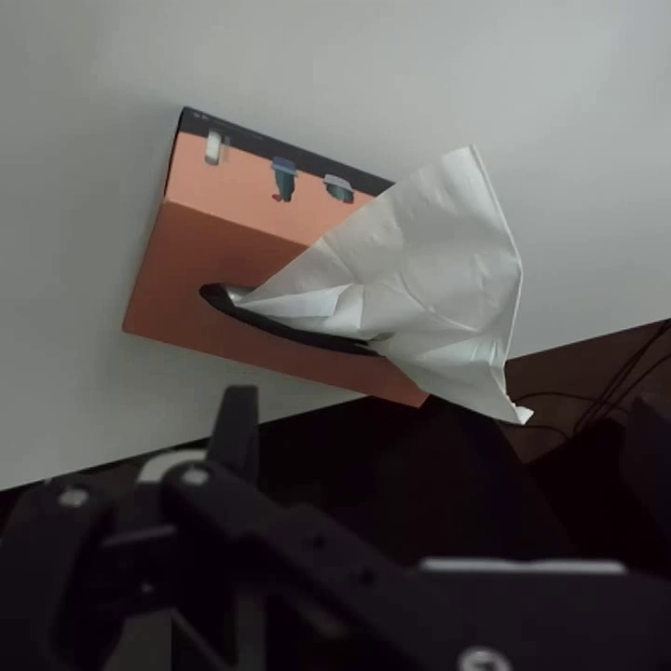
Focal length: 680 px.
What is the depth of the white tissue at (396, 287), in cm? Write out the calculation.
Actual size ≈ 14.7 cm
Edge pixels: (348, 217), (486, 416)
Size in the image = √((486 - 348)² + (416 - 217)²) = 242 px
Depth = focal length × actual size / size in the image = 680 × 14.7 / 242 = 41.3 cm
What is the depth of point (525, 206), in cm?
55.6
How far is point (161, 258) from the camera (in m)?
0.426
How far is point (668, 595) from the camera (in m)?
0.092
